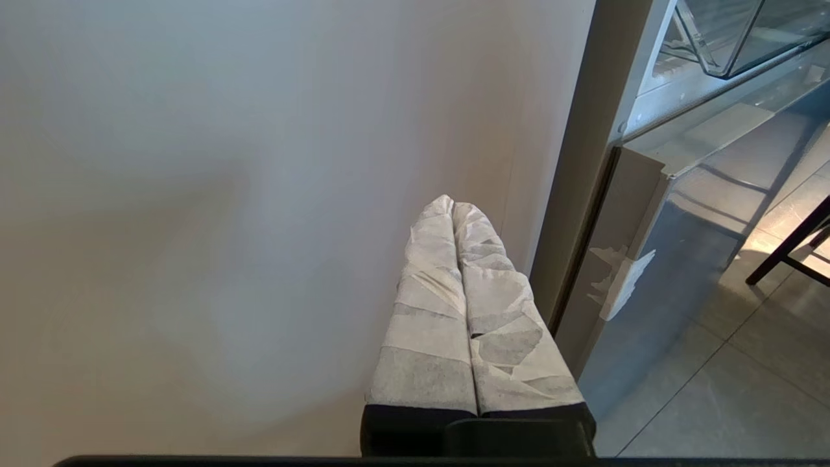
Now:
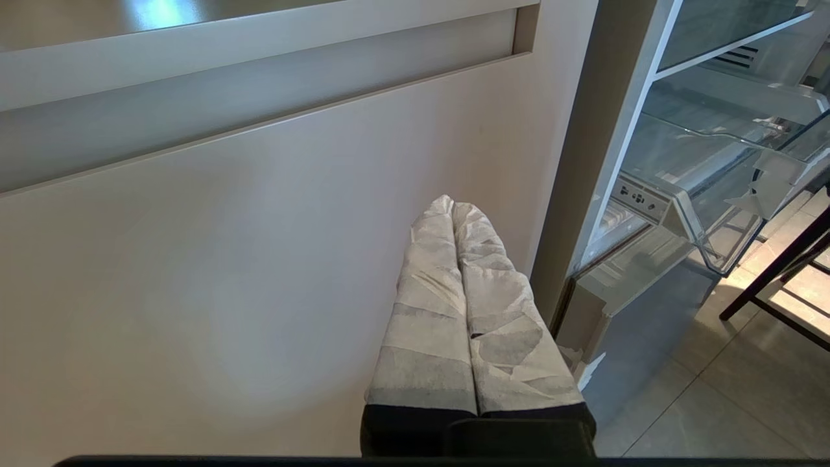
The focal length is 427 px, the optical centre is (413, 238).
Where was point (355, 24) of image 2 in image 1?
out of view
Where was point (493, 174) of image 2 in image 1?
out of view
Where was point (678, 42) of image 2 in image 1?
out of view
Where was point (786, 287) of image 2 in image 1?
[816, 251]
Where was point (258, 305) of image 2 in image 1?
out of view
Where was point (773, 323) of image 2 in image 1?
[805, 288]
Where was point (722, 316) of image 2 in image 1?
[749, 281]
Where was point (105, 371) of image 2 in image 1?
out of view
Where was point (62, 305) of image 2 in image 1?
out of view
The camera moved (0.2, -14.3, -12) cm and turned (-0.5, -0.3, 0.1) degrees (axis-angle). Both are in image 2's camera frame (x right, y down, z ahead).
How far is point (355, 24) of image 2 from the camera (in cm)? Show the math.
Same point in image 1: out of view, so can't triangulate
Estimated depth ~ 21.0 cm
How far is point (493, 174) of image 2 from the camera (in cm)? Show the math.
Same point in image 1: out of view, so can't triangulate
Estimated depth ~ 34.2 cm
